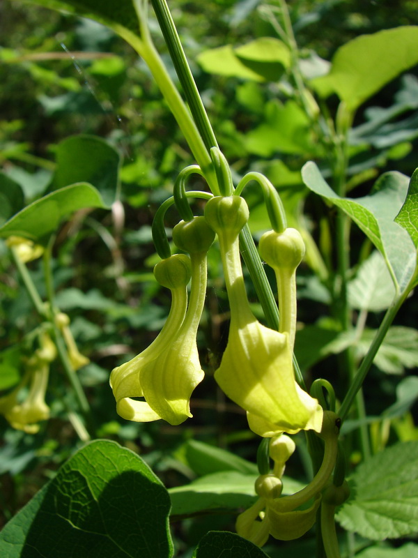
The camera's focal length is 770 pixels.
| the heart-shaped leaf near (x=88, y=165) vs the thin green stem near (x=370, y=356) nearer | thin green stem |
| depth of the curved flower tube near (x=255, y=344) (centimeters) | 8.4 |
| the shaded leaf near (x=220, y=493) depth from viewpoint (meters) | 0.115 |
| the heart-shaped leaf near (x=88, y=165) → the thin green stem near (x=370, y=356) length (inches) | 2.6 |
